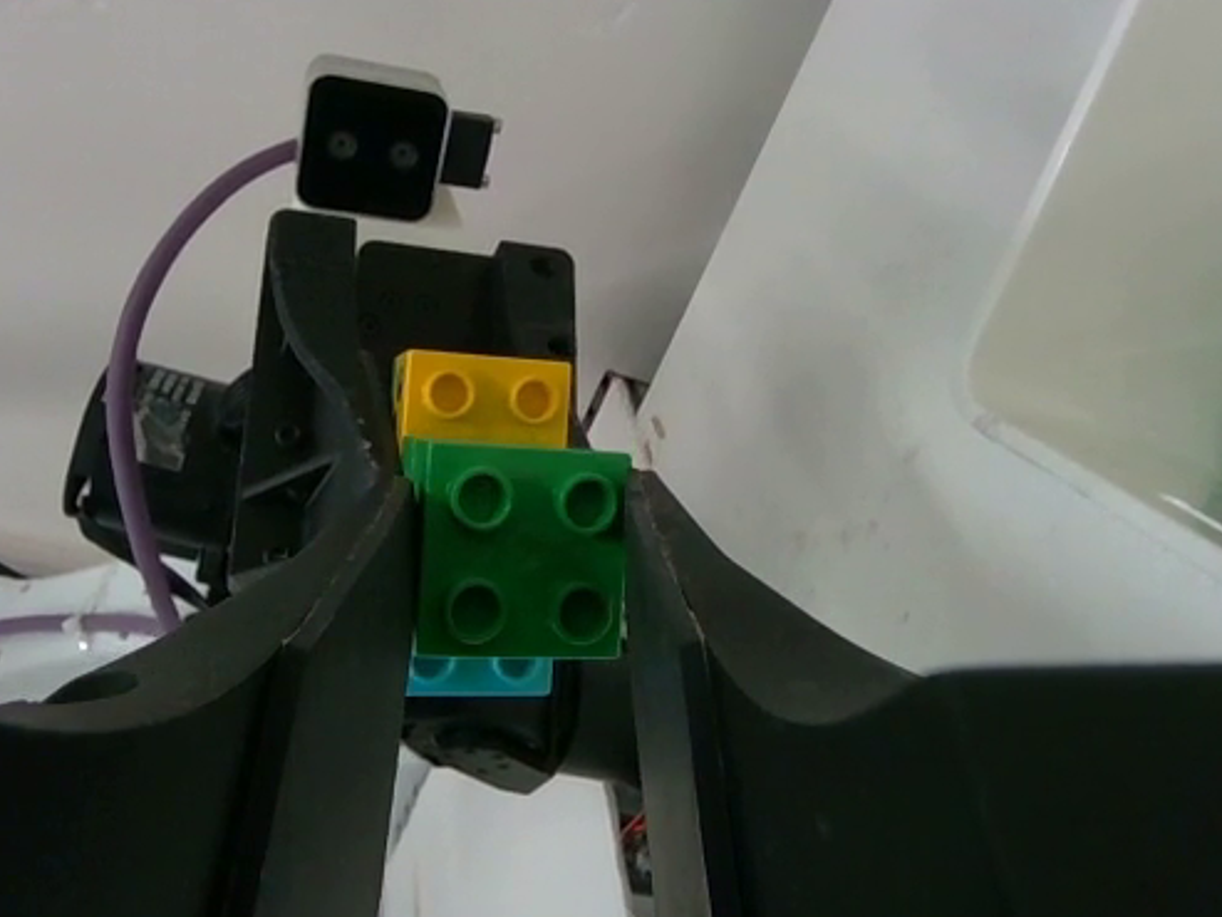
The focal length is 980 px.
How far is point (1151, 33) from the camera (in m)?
0.211
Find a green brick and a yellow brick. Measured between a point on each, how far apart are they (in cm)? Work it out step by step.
Green brick: pixel (521, 521), depth ≈ 14.6 cm
Yellow brick: pixel (449, 395), depth ≈ 18.5 cm
Offset across the image ≈ 2.3 cm
Depth offset = 18.5 − 14.6 = 3.9 cm
Distance = √(offset across the image² + depth offset²) = √(2.3² + 3.9²) = 4.5 cm
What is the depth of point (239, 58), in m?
0.624
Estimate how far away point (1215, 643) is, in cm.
24.7
